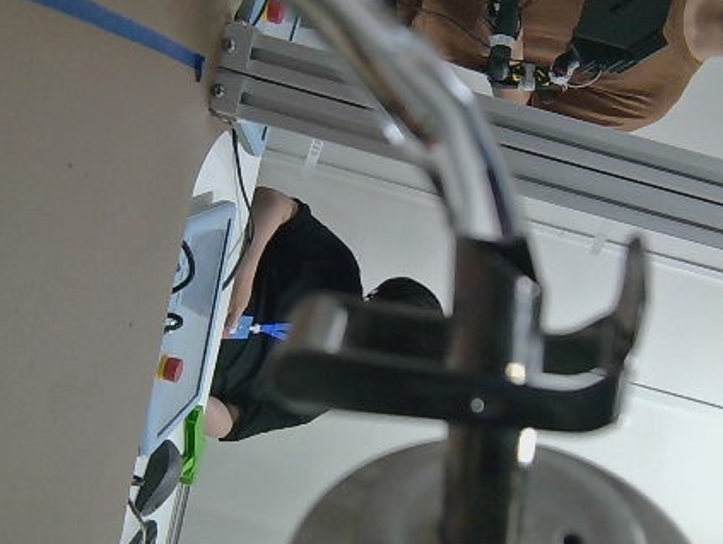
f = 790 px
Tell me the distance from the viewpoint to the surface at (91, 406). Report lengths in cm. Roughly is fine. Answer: 52 centimeters
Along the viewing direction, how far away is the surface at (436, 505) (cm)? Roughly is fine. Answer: 16 centimeters
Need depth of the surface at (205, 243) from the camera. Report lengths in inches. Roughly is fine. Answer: 39 inches
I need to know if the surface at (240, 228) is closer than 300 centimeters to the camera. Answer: Yes
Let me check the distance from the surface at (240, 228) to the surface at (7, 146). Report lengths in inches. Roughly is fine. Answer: 37 inches
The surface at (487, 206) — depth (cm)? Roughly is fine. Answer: 17 centimeters
